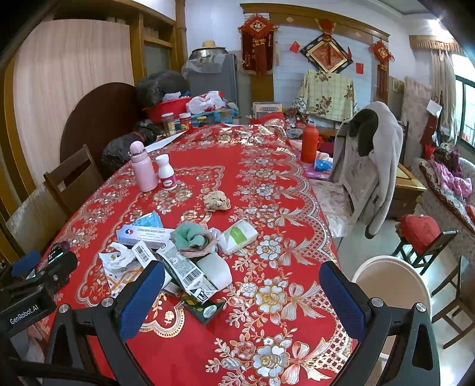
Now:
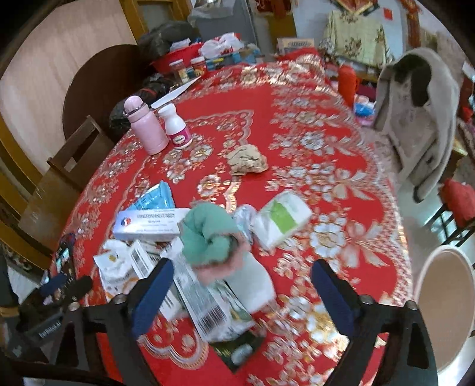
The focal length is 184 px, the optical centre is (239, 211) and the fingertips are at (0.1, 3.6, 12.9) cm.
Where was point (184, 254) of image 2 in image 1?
[175, 246]
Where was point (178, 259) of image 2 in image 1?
[170, 251]
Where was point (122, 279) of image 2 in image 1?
[122, 270]
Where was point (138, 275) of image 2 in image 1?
[141, 262]
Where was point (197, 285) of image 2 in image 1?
[184, 261]
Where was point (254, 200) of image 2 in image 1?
[220, 226]
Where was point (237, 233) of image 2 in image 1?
[209, 234]
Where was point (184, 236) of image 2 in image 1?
[176, 236]
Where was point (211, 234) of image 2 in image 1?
[193, 234]
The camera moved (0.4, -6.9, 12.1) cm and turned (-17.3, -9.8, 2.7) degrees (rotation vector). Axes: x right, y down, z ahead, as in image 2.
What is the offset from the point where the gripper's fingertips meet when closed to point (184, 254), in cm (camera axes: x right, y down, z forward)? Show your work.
Match in image 1: (175, 246)
Lens distortion: small
With the camera's turn undone = (175, 246) rotated by (17.3, 9.8, -2.7) degrees = (210, 192)
Shift in y = 192 - 254 = -62 px
Pixels from centre = 192 - 211 = -19 px
Depth = (focal length * move down - pixels from centre * move ahead) / shift = (184 * (-6.9) - (-19) * 12.1) / (-62) = (-1269.6 - (-229.9)) / (-62) = -1039.7 / (-62) = 16.8 cm
Right of the camera: about -5.2 cm
Down from the camera: about 4.2 cm
Offset = (right, down, depth) - fingertips = (-5.2, 4.2, 16.8) - (0.1, 3.6, 12.9) = (-5.3, 0.6, 3.9) cm
Is that point where the fingertips would close? no
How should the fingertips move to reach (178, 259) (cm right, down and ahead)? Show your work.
Match in image 1: (170, 251)
Lens distortion: small
With the camera's turn undone = (170, 251) rotated by (17.3, 9.8, -2.7) degrees = (206, 196)
Shift in y = 196 - 259 = -63 px
Pixels from centre = 196 - 211 = -15 px
Depth = (focal length * move down - pixels from centre * move ahead) / shift = (184 * (-6.9) - (-15) * 12.1) / (-63) = (-1269.6 - (-181.5)) / (-63) = -1088.1 / (-63) = 17.3 cm
Right of the camera: about -6.1 cm
Down from the camera: about 4.9 cm
Offset = (right, down, depth) - fingertips = (-6.1, 4.9, 17.3) - (0.1, 3.6, 12.9) = (-6.2, 1.3, 4.4) cm
Is that point where the fingertips would close? no
